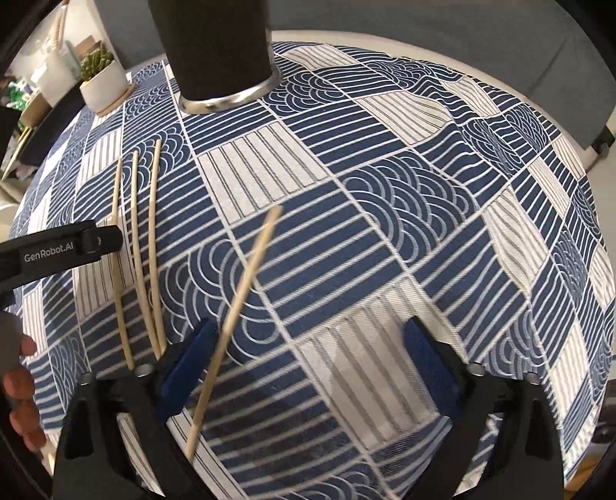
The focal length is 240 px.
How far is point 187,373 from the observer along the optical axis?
0.248 feet

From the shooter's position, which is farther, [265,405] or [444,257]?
[444,257]

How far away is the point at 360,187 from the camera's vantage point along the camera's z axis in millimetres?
144

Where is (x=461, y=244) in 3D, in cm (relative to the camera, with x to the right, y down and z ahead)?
(9.9, -0.8, 12.9)

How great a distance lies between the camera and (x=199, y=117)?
179 millimetres

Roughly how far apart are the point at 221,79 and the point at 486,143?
25.8 cm

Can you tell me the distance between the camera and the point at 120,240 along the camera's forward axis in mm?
130

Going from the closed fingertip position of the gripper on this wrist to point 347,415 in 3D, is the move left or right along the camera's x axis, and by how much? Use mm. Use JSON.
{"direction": "right", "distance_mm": 19}

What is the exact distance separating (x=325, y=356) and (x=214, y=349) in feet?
0.186

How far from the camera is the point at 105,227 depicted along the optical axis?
114 millimetres

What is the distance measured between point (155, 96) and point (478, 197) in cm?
37.4

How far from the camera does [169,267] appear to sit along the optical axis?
0.127 m

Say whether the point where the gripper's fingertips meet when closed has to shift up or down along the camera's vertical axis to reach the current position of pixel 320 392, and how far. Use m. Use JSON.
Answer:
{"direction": "down", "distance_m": 0.031}

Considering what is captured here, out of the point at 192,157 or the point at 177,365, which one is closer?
the point at 177,365

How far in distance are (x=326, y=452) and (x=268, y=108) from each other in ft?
0.820

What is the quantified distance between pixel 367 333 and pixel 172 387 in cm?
9.2

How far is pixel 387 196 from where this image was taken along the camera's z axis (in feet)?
0.464

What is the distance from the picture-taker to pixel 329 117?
0.170 meters

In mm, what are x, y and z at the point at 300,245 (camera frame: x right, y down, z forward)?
(-4, -5, 130)

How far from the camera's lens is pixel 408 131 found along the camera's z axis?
0.165 meters

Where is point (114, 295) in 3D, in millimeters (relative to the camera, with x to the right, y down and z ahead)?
(-132, 27, 120)

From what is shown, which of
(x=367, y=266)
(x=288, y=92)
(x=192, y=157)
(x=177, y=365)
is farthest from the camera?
(x=288, y=92)

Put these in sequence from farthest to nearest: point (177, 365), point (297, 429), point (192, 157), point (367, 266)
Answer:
point (192, 157), point (367, 266), point (297, 429), point (177, 365)

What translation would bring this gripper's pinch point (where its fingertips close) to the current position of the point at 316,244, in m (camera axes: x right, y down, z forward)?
(0.004, -0.043, 0.001)

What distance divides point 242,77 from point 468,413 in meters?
0.259

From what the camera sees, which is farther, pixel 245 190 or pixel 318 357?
pixel 245 190

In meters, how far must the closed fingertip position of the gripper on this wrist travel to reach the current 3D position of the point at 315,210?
0.064
